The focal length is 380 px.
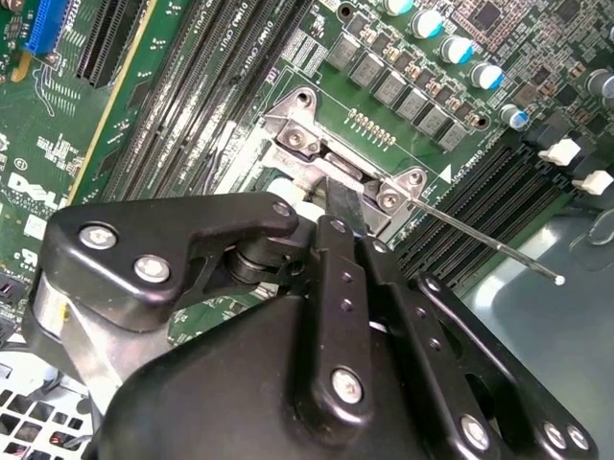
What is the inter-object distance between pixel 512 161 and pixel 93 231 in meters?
0.15

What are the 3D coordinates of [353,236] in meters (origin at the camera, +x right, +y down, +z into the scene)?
(0.016, 0.003, 0.128)

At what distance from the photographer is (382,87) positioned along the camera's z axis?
5.23 inches

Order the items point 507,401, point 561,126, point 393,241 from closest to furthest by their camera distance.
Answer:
point 507,401 < point 561,126 < point 393,241

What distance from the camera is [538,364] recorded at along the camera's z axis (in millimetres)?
144

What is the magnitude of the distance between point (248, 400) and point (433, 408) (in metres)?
0.03

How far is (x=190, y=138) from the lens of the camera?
0.15m

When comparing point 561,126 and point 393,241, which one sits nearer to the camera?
point 561,126

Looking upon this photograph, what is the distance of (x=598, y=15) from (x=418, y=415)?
14.4 cm

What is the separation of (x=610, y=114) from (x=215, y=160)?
0.504ft

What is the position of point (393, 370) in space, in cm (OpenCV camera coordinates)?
(1.9, 3.0, 8.1)

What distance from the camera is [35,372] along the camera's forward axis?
24.0 centimetres

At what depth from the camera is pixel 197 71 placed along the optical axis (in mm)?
135

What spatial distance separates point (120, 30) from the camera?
0.12m

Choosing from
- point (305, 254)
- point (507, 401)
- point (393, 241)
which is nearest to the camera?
point (507, 401)

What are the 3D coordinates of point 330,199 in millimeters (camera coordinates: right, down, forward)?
(9, -11, 142)

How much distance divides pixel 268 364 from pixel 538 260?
0.15 m

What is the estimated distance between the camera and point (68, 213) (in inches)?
2.75

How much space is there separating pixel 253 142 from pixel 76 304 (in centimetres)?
9.6

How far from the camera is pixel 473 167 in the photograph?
0.509 ft

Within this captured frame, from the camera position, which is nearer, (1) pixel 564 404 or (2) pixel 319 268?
(2) pixel 319 268

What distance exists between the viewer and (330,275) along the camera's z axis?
0.09 metres

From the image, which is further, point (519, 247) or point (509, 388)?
point (519, 247)
